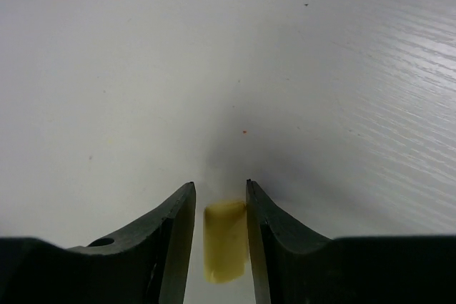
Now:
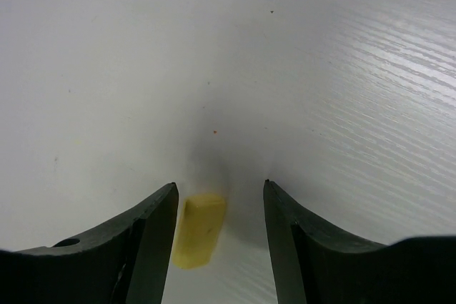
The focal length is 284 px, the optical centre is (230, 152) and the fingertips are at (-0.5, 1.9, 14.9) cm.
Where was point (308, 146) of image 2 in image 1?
[345, 148]
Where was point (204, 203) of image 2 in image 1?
[226, 206]
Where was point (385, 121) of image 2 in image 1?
[434, 121]
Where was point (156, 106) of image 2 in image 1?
[187, 106]
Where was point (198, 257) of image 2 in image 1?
[228, 270]
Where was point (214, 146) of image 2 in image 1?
[242, 147]
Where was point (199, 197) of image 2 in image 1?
[223, 201]
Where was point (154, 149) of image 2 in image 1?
[184, 150]
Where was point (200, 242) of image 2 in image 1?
[227, 251]
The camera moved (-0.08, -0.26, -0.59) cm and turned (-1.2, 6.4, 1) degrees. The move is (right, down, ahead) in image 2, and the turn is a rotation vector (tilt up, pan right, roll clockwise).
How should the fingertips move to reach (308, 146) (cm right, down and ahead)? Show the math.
In image 1: (345, 148)
Lens distortion: small
Without the rotation = (345, 148) rotated by (1.2, -6.4, -1) degrees = (309, 141)
Parallax in y = 141 - 146 = -5 px, too small to triangulate
Depth ≈ 14.1 cm
Right of the camera = (x - centre x) · depth / focal length = (308 - 230) · 14.1 / 284 = 3.9 cm
Down from the camera = (y - centre y) · depth / focal length = (146 - 152) · 14.1 / 284 = -0.3 cm
From the fingertips = (right, down, depth) - fingertips = (3.9, -0.3, 14.1) - (-0.5, 1.9, 14.9) = (4.4, -2.2, -0.8) cm
Between the fingers? no
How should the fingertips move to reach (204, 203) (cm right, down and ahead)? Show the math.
In image 1: (226, 206)
Lens distortion: small
Without the rotation = (226, 206) rotated by (1.2, -6.4, -1) degrees = (195, 201)
Parallax in x = 195 - 204 = -9 px, too small to triangulate
Depth ≈ 14.8 cm
Right of the camera = (x - centre x) · depth / focal length = (204 - 230) · 14.8 / 284 = -1.4 cm
Down from the camera = (y - centre y) · depth / focal length = (203 - 152) · 14.8 / 284 = 2.7 cm
From the fingertips = (right, down, depth) - fingertips = (-1.4, 2.7, 14.8) - (-0.5, 1.9, 14.9) = (-0.9, 0.8, -0.1) cm
Between the fingers? yes
